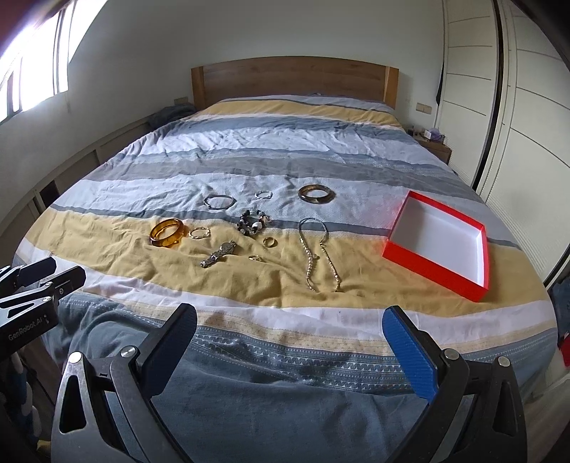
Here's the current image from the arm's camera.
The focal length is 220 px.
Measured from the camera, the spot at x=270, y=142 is 0.810 metres away.
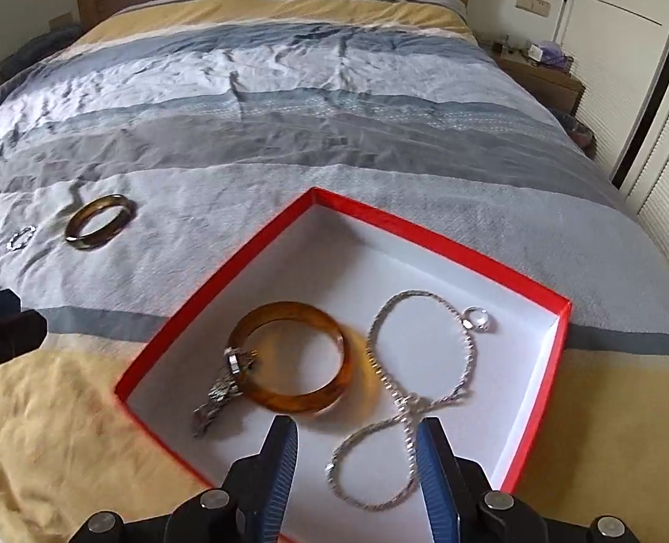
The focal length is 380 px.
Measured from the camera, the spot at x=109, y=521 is 0.057 metres away.
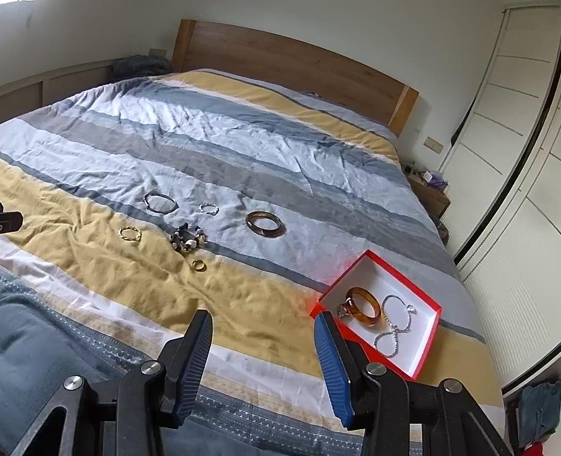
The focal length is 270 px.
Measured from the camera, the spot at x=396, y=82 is 1.627 metres away.
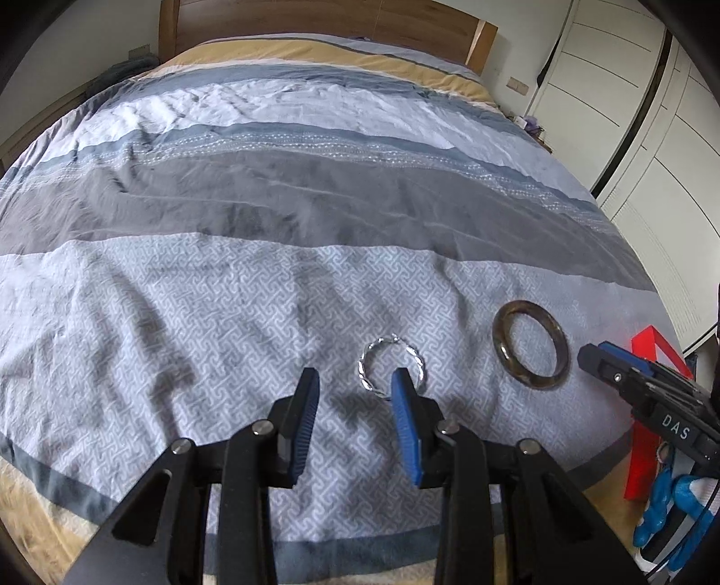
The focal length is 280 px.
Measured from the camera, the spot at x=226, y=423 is 0.116 metres away.
